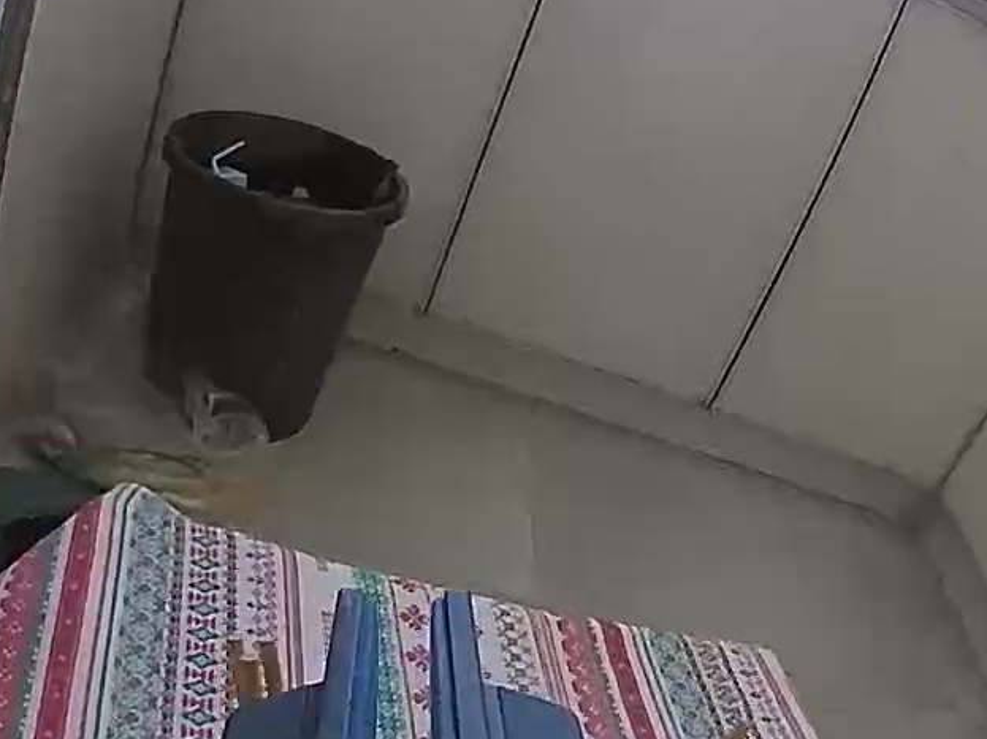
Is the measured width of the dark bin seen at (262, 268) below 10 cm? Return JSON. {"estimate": false}
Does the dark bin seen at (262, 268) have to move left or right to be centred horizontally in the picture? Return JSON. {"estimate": "right"}
